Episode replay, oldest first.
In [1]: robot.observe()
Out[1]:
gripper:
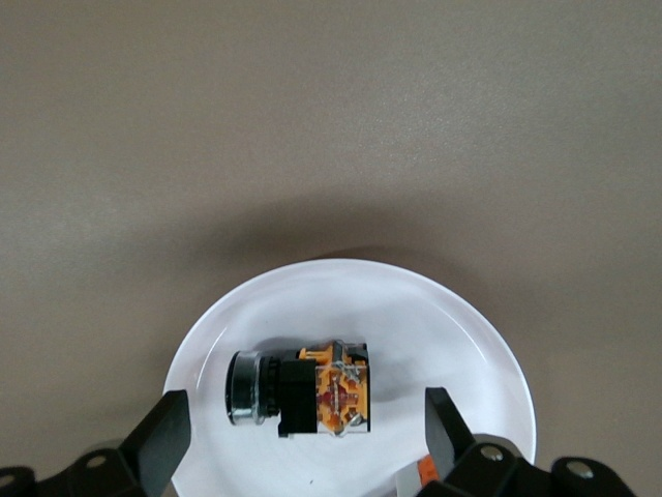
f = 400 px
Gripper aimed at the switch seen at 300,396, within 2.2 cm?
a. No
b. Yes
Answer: b. Yes
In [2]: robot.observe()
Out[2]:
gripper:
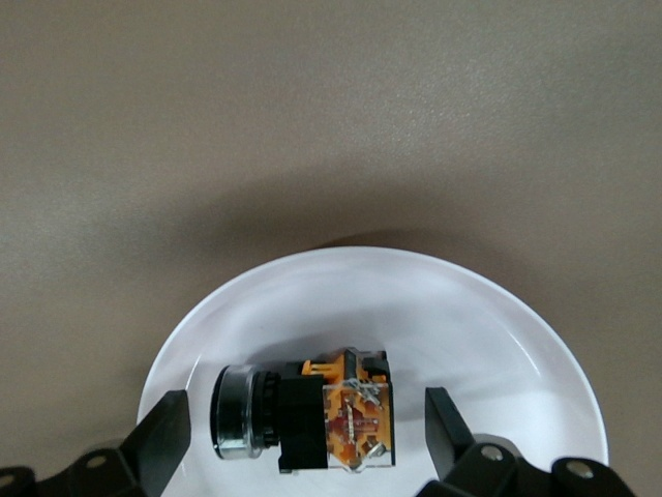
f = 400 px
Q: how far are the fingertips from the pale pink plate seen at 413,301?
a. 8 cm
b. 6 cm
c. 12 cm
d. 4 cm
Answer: b. 6 cm
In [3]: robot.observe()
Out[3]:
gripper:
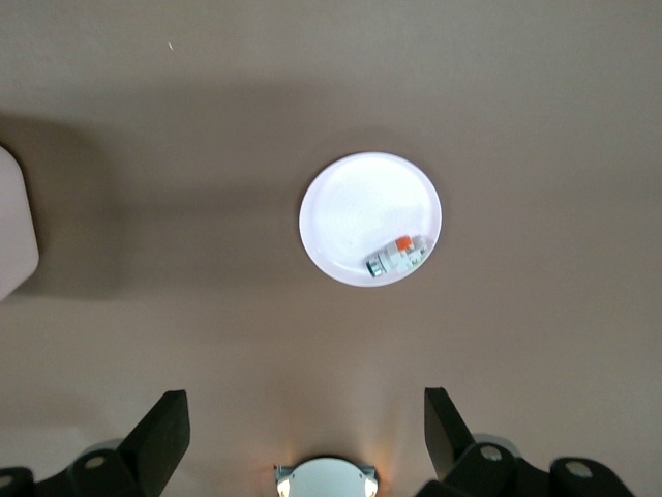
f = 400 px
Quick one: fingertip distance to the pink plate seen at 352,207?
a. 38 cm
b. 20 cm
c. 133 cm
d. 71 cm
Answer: a. 38 cm
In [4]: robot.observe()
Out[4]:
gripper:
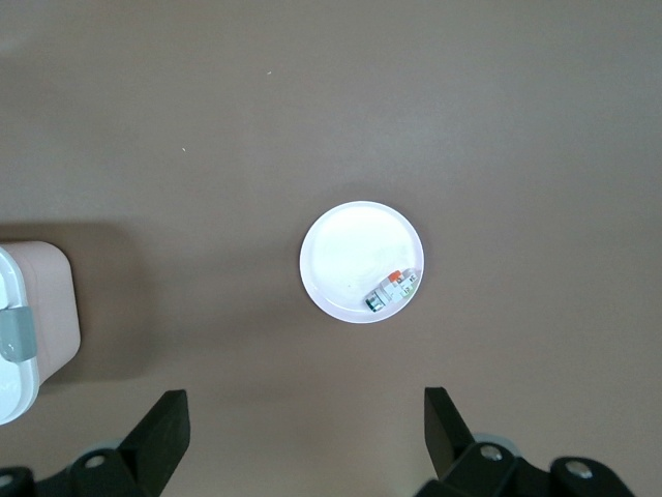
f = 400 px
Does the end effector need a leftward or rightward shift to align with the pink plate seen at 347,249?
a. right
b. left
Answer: a. right
